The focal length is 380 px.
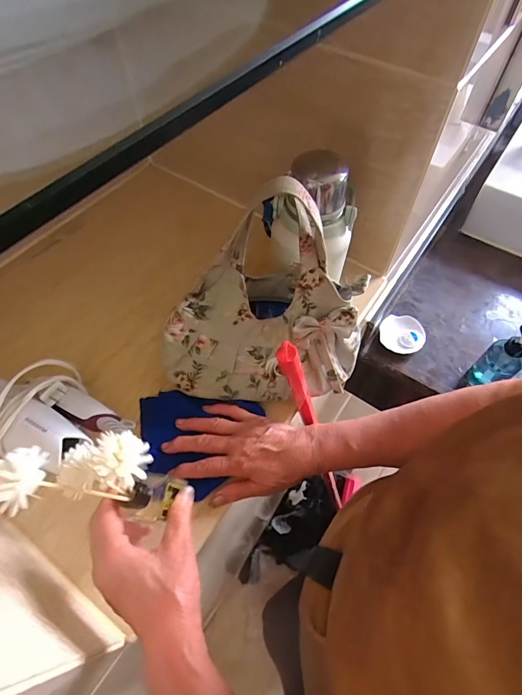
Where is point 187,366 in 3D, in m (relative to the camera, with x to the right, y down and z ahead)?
(-0.090, 0.023, 0.470)

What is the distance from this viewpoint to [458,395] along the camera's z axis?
38.6cm

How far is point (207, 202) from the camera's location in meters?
0.662

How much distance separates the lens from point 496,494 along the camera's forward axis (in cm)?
20.9

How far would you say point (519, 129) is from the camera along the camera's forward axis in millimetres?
888

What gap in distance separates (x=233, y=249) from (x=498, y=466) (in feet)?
1.007

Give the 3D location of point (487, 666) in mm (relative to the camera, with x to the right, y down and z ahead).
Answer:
(95, 134, 158)

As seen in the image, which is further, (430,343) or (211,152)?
(430,343)

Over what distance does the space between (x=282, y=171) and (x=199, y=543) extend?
529 mm

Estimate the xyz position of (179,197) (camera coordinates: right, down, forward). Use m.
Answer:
(-0.131, -0.241, 0.626)

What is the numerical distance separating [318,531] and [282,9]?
1.119m

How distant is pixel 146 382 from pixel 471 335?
2.045 ft

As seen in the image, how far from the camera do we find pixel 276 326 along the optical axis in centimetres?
46.5

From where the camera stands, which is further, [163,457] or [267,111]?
[267,111]

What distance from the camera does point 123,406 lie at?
0.498m

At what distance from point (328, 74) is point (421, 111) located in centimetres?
10.9

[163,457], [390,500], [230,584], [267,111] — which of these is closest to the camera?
[390,500]

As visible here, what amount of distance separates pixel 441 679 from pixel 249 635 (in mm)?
1040

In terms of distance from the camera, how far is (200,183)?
0.668 m

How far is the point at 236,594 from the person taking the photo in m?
1.043

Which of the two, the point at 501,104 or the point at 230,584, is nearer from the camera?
the point at 501,104

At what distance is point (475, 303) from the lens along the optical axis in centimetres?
79.7

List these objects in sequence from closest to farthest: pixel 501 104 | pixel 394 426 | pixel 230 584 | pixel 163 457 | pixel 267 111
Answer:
pixel 394 426, pixel 163 457, pixel 267 111, pixel 501 104, pixel 230 584
